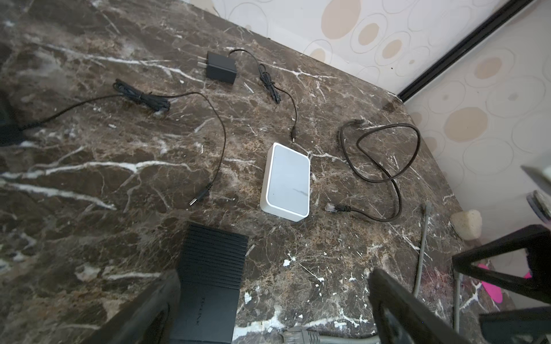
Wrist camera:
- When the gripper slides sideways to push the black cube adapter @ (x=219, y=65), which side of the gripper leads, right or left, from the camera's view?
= left
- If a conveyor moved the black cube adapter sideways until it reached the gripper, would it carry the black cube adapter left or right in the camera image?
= right
